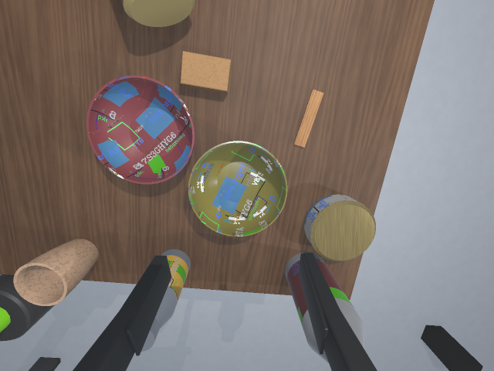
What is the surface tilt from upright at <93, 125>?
10 deg
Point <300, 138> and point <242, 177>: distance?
8.8 cm
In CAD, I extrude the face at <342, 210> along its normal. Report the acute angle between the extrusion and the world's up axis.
0 deg
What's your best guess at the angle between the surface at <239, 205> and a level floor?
33 deg
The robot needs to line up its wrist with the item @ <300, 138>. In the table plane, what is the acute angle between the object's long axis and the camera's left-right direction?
73 deg
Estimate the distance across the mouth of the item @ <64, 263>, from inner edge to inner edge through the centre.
5.0 cm
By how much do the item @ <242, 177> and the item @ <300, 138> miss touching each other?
4.2 cm
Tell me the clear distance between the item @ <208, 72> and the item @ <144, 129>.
1.5 cm
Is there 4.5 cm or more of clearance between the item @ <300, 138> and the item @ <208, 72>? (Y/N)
Y
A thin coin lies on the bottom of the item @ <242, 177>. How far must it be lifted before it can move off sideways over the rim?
4.3 cm
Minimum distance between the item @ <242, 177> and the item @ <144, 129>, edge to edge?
0.9 cm
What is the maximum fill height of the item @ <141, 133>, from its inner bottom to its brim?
3.6 cm
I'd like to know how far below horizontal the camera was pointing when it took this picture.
75 deg
